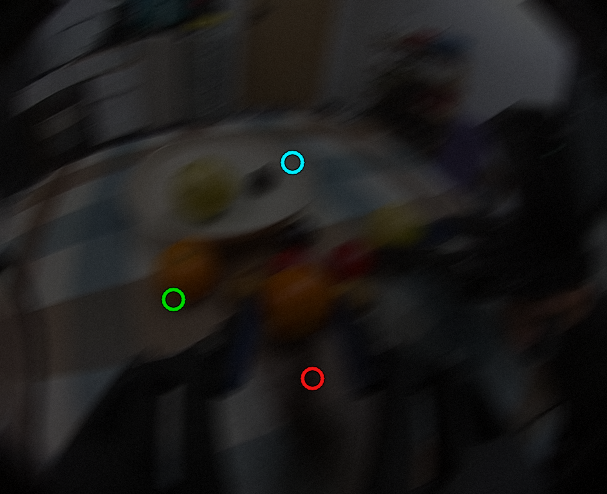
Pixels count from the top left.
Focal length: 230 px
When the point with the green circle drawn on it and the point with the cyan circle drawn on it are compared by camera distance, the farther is the point with the cyan circle drawn on it.
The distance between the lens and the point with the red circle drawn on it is 12.0 cm.
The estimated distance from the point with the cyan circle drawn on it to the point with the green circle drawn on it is 20.0 cm.
